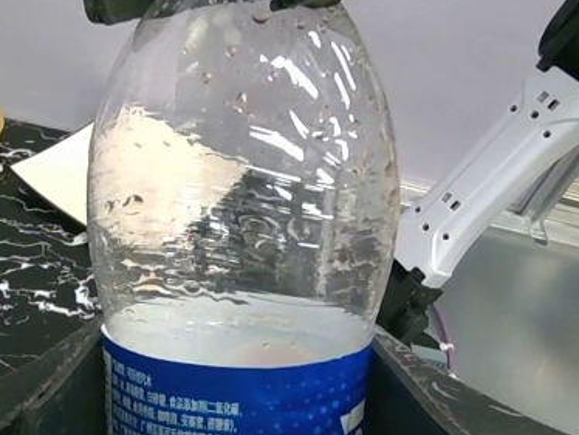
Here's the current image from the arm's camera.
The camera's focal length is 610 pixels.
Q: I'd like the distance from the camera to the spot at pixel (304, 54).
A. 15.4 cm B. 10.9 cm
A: B
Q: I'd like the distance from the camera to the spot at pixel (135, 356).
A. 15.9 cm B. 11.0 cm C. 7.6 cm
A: B
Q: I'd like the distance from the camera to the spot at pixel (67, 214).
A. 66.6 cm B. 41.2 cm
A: A
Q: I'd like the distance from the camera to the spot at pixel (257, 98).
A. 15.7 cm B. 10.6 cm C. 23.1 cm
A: B
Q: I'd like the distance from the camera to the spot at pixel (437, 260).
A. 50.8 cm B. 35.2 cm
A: A
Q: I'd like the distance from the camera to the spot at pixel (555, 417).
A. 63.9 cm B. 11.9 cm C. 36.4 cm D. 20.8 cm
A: A
